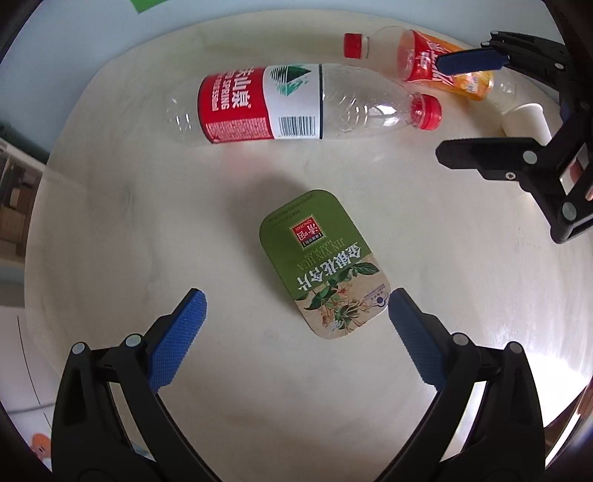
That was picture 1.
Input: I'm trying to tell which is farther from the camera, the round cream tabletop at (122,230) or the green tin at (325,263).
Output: the round cream tabletop
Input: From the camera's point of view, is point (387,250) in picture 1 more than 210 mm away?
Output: no
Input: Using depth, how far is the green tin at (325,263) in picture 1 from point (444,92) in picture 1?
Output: 267 mm
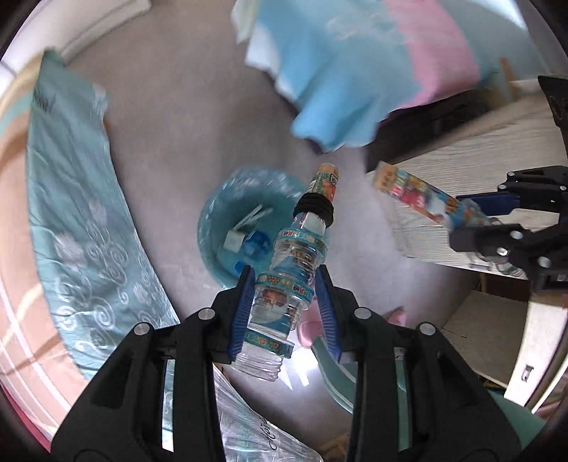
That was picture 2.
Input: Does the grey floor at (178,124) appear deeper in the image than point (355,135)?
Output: yes
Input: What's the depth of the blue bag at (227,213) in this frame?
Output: 444 mm
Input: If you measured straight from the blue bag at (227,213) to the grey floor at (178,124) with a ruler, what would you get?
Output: 380 mm
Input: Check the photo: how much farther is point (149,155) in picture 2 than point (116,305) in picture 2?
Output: 275 mm
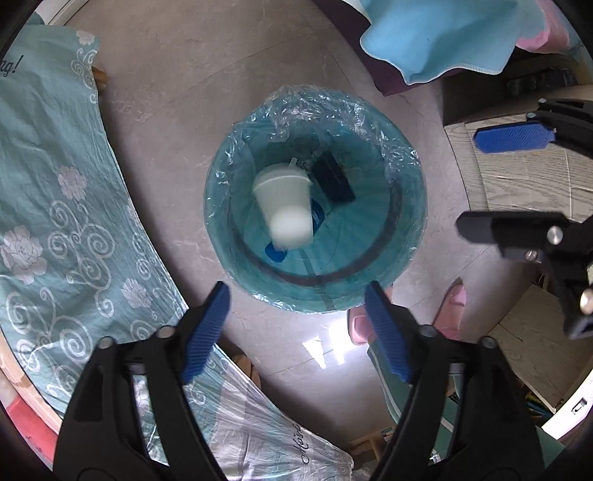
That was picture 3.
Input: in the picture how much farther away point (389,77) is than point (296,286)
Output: 77 mm
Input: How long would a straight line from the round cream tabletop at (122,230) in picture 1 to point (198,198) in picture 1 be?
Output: 101 mm
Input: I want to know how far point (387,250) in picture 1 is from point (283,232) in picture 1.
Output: 82 mm
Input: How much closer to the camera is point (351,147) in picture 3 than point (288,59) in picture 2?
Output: 73 mm
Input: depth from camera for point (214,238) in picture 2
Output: 424 mm
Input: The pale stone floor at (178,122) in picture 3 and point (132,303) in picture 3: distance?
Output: 366 mm
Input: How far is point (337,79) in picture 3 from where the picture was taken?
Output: 410 mm
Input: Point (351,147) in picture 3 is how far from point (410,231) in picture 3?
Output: 126 mm
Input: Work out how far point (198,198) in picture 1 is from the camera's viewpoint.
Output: 191 mm
